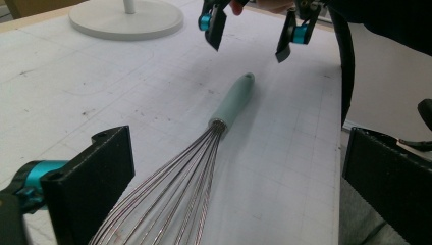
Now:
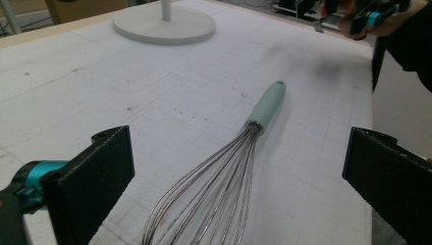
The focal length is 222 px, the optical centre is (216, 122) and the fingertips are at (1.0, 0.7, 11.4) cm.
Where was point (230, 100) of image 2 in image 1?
[197, 97]
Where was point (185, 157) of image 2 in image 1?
[144, 163]
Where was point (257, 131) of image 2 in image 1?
[221, 130]
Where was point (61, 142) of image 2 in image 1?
[1, 157]
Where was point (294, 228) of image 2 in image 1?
[260, 230]
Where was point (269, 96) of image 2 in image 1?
[236, 91]
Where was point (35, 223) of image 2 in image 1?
out of view
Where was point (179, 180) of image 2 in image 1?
[135, 189]
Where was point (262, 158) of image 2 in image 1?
[228, 158]
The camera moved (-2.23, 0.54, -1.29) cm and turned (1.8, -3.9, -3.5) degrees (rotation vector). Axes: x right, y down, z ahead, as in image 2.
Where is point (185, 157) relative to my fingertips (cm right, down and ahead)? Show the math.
Same point in image 1: (144, 163)
Lens distortion: small
With the camera's turn undone = (144, 163) rotated by (-1.8, 3.9, 3.5) degrees = (157, 165)
Shift in x = 157 - 185 = -28 px
Pixels from centre = 157 - 216 = -59 px
Depth = (focal length * move right - pixels from centre * move ahead) / shift = (222 * (-2.23) - (-59) * (-1.29)) / (-28) = (-495.06 - 76.11) / (-28) = -571.17 / (-28) = 20.4 cm
Right of the camera = (x - centre x) * depth / focal length = (185 - 216) * 20.4 / 222 = -2.8 cm
Down from the camera = (y - centre y) * depth / focal length = (157 - 122) * 20.4 / 222 = 3.2 cm
From the fingertips = (right, down, depth) - fingertips = (-2.8, 3.2, 20.4) - (1.0, 0.7, 11.4) = (-3.8, 2.5, 9.0) cm
If I closed now, would that point be between the fingertips? no
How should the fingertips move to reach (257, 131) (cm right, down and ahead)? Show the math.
Same point in image 1: (221, 130)
Lens distortion: small
With the camera's turn undone = (221, 130) rotated by (-1.8, 3.9, 3.5) degrees = (235, 138)
Shift in x = 235 - 257 = -22 px
Pixels from centre = 235 - 216 = 19 px
Depth = (focal length * move right - pixels from centre * move ahead) / shift = (222 * (-2.23) - 19 * (-1.29)) / (-22) = (-495.06 - (-24.51)) / (-22) = -470.55 / (-22) = 21.4 cm
Right of the camera = (x - centre x) * depth / focal length = (257 - 216) * 21.4 / 222 = 4.0 cm
Down from the camera = (y - centre y) * depth / focal length = (131 - 122) * 21.4 / 222 = 0.9 cm
From the fingertips = (right, down, depth) - fingertips = (4.0, 0.9, 21.4) - (1.0, 0.7, 11.4) = (3.0, 0.2, 10.0) cm
If I closed now, would that point be between the fingertips? no
